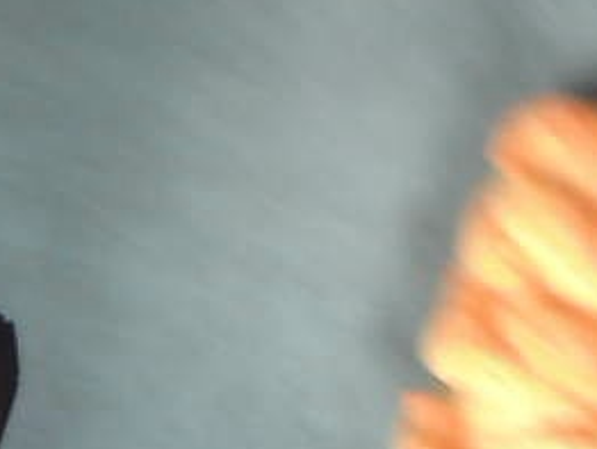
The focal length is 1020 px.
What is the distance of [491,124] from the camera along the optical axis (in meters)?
0.280

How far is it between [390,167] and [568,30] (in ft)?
0.206

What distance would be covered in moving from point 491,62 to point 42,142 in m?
0.148

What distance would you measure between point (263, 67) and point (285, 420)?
103mm

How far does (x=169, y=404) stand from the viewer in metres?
0.317

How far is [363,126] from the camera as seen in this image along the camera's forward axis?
294mm

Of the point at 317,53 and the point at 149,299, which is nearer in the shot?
the point at 317,53

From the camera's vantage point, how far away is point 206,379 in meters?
0.312

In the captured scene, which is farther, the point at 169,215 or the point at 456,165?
the point at 169,215

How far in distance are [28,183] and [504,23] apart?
0.528ft

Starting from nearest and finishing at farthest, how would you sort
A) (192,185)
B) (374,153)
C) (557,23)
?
1. (557,23)
2. (374,153)
3. (192,185)

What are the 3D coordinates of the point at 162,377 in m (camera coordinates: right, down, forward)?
(-0.040, 0.045, 0.318)

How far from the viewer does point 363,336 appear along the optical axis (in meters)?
0.294

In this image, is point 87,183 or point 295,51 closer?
point 295,51

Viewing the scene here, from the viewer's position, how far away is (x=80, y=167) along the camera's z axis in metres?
0.331

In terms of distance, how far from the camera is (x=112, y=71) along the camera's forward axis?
0.328m

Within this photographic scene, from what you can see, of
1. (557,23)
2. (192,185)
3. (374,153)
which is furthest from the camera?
(192,185)

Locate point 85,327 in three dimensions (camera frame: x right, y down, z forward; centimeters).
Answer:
(-6.5, 3.1, 32.9)

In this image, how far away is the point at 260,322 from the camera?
0.306 meters

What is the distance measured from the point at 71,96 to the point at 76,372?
0.281 feet

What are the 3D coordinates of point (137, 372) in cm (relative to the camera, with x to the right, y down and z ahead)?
(-4.7, 4.4, 32.2)

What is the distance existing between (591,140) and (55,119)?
0.175m

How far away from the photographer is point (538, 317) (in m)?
0.240
